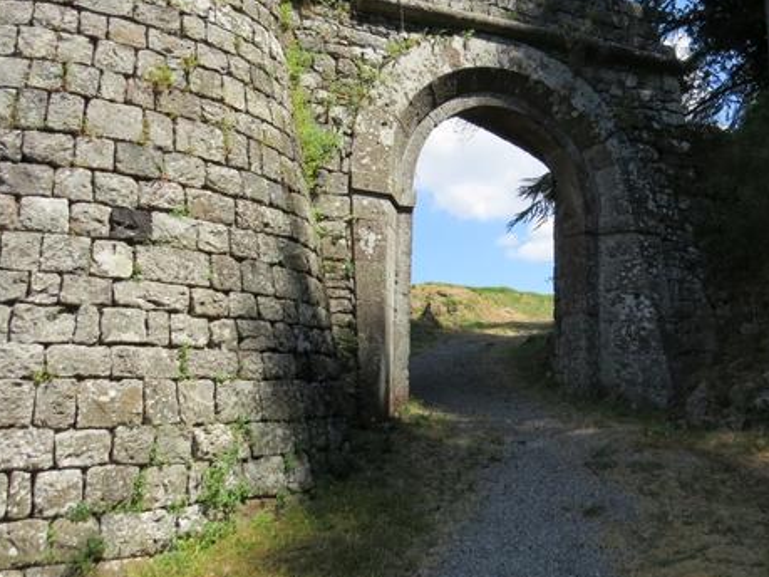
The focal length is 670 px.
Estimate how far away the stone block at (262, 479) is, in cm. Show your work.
Edge pixels: (243, 475), (285, 475)
Physical size: about 26.9 cm
Apparent size = 285 - 243 = 42 px
Depth = focal length * physical size / apparent size = 670 * 26.9 / 42 = 429.1 cm
